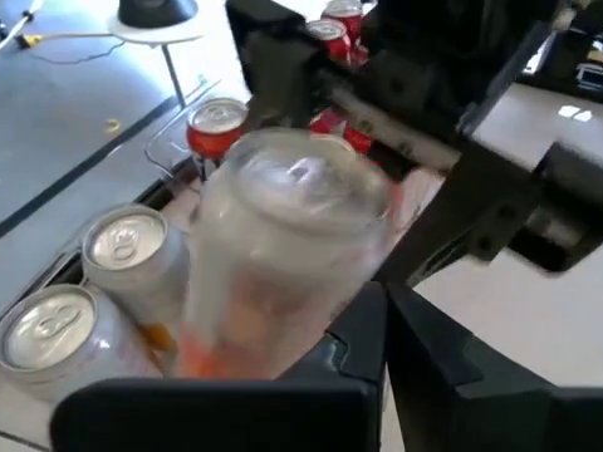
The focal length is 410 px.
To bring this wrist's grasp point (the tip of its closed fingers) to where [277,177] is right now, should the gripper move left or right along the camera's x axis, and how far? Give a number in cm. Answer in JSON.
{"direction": "left", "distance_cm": 2.6}

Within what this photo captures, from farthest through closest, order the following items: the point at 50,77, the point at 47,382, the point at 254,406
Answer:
the point at 50,77, the point at 47,382, the point at 254,406

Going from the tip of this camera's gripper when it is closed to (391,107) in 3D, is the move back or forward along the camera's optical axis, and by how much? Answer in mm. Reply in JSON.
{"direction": "forward", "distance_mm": 58}

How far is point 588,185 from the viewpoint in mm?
132

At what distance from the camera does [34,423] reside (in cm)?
33.2

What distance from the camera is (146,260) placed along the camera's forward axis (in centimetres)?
27.4

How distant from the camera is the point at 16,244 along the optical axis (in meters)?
1.643

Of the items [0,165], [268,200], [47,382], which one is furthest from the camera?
[0,165]

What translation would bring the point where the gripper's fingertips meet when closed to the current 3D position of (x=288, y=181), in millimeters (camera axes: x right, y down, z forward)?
(-22, -33, 8)

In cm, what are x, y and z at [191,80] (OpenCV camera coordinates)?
(-59.2, -78.8, 226.6)

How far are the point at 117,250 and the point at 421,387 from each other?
25.6 cm

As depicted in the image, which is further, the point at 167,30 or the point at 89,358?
the point at 167,30

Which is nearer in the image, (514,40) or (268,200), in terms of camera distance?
(268,200)

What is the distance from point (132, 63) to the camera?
254.9cm

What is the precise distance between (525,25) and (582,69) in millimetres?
595

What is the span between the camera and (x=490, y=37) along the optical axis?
143 millimetres

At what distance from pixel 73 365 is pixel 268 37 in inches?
7.98

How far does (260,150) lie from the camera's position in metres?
0.127

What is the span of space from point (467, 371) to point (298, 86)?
137 mm

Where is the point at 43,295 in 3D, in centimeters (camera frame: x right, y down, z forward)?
(-15.6, 4.2, 25.7)

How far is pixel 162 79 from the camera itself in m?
2.404

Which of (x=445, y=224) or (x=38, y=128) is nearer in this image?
(x=445, y=224)

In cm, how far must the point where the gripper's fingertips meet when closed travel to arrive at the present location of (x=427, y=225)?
3.9

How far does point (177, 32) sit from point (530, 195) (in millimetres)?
1377

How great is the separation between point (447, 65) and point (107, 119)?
2323 millimetres

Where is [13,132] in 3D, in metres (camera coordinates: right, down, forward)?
(-1.433, -0.467, 2.139)

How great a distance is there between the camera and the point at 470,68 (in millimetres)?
152
